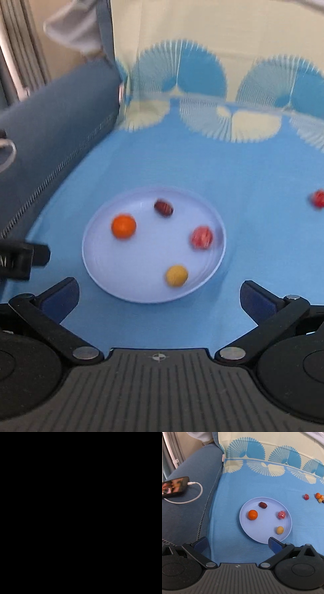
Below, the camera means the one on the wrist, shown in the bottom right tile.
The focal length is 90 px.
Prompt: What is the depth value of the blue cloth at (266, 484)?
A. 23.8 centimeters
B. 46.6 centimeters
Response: B

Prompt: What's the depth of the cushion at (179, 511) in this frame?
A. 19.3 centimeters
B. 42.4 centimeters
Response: A

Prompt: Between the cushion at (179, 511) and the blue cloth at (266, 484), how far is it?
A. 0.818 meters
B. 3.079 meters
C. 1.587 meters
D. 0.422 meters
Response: D

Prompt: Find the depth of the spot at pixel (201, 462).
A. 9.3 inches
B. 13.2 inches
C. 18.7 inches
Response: B

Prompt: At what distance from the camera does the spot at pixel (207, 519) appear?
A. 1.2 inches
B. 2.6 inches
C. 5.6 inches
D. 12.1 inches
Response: D

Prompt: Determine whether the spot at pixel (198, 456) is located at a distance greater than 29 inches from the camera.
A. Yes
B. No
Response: B

